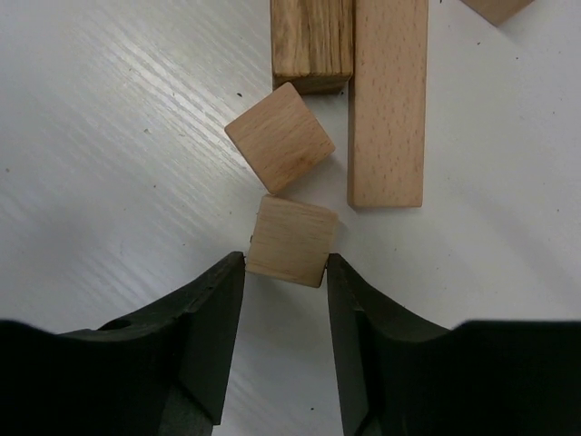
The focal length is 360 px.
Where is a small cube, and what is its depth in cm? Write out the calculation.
Location: (290, 238)
Opposite edges: (282, 280), (302, 202)
Span in pixels = sqrt((302 - 282)**2 + (280 - 202)**2) = 81 px
Actual span ~ 3.0 cm
Depth = focal length * actual span / span in pixels = 360 * 3.0 / 81 = 13.3 cm
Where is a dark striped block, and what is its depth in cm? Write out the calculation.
Location: (311, 41)
Opposite edges: (271, 47), (352, 47)
Span in pixels = 352 - 271 = 81 px
Actual span ~ 3.0 cm
Depth = focal length * actual span / span in pixels = 360 * 3.0 / 81 = 13.3 cm
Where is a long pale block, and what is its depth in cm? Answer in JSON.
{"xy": [387, 100], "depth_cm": 14.6}
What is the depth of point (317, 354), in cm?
16.8
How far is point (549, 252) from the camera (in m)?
0.17
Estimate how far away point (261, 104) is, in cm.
12.9
